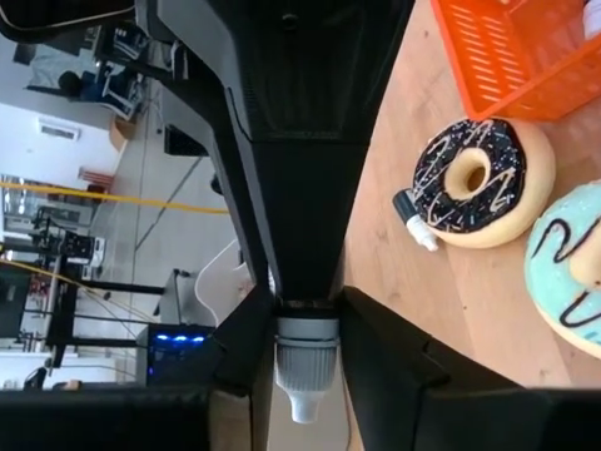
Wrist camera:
Q1. Check whether the distance from the camera to the spot at 173,248 is below 5 m.
A1. Yes.

Q2. Which has the larger depth value, the spot at 401,218 or the spot at 174,222?
A2. The spot at 174,222.

Q3. i need the depth for the spot at 472,340
(Unit: m)
A3. 0.26 m.

Q4. Which one is deeper in the image, the spot at 109,73 or the spot at 294,102?
A4. The spot at 109,73.

Q5. Between the spot at 472,340 and the spot at 294,102, what's the distance in m?
A5. 0.22 m.

Q6. Depth to the spot at 194,301, please. (Unit: m)
A6. 2.97 m.

Q7. Between the spot at 401,218 and the spot at 109,73, what's the distance in m?
A7. 4.79 m.

